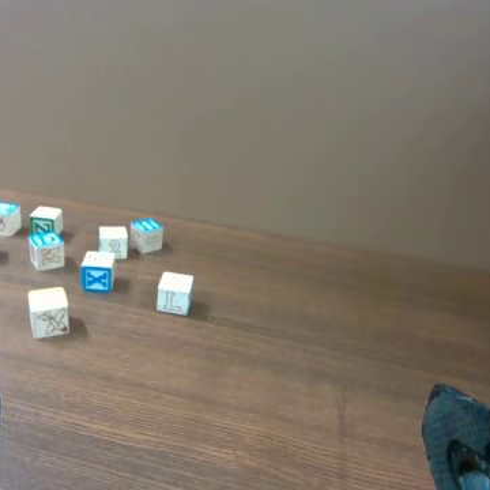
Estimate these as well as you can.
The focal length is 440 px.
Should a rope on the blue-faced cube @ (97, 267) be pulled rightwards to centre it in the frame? Yes
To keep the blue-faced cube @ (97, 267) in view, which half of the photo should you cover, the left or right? Right
